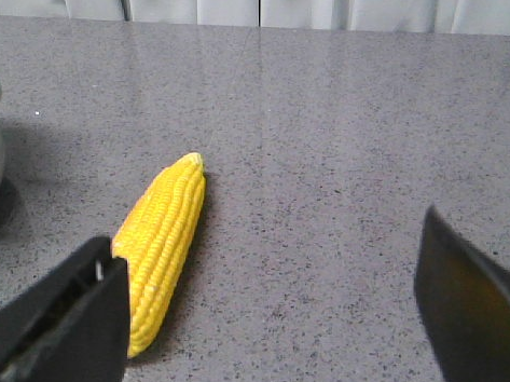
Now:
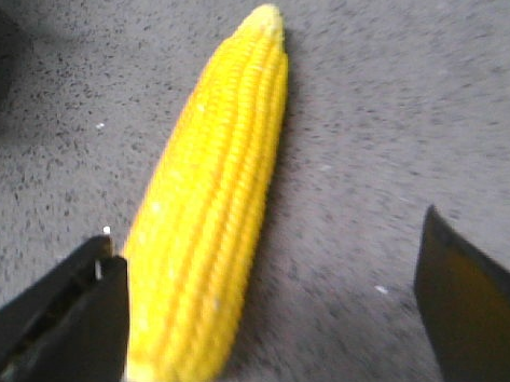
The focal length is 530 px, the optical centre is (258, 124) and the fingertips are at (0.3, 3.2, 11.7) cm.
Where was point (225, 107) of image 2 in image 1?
[164, 194]
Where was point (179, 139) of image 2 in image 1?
[134, 212]
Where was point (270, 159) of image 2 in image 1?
[191, 226]
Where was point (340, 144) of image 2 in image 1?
[238, 232]
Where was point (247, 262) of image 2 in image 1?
[173, 277]
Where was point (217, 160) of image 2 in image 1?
[158, 219]
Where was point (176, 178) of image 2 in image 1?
[131, 229]
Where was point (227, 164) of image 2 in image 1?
[164, 222]
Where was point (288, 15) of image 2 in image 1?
[208, 165]
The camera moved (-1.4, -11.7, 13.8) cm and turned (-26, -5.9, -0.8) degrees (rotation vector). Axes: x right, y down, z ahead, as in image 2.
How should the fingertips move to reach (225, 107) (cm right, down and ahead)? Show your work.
Same point in image 1: (164, 194)
Lens distortion: small
Without the rotation = (164, 194) rotated by (26, 5.9, 0.8) degrees = (218, -54)
Shift in y = -54 - 107 = -161 px
Pixels from centre = -54 - 124 = -178 px
Depth = (focal length * move down - pixels from centre * move ahead) / shift = (530 * (-11.7) - (-178) * 13.8) / (-161) = (-6201 - (-2456.4)) / (-161) = -3744.6 / (-161) = 23.3 cm
Right of the camera = (x - centre x) * depth / focal length = (225 - 258) * 23.3 / 530 = -1.5 cm
Down from the camera = (y - centre y) * depth / focal length = (107 - 124) * 23.3 / 530 = -0.7 cm
From the fingertips = (right, down, depth) - fingertips = (-1.5, -0.7, 23.3) - (0.3, 3.2, 11.7) = (-1.8, -3.9, 11.6) cm
Between the fingers? no
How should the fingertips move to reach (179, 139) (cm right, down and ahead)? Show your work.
Same point in image 1: (134, 212)
Lens distortion: small
Without the rotation = (134, 212) rotated by (26, 5.9, 0.8) degrees = (189, -35)
Shift in y = -35 - 139 = -174 px
Pixels from centre = -35 - 124 = -159 px
Depth = (focal length * move down - pixels from centre * move ahead) / shift = (530 * (-11.7) - (-159) * 13.8) / (-174) = (-6201 - (-2194.2)) / (-174) = -4006.8 / (-174) = 23.0 cm
Right of the camera = (x - centre x) * depth / focal length = (179 - 258) * 23.0 / 530 = -3.4 cm
Down from the camera = (y - centre y) * depth / focal length = (139 - 124) * 23.0 / 530 = 0.7 cm
From the fingertips = (right, down, depth) - fingertips = (-3.4, 0.7, 23.0) - (0.3, 3.2, 11.7) = (-3.7, -2.5, 11.3) cm
Between the fingers? no
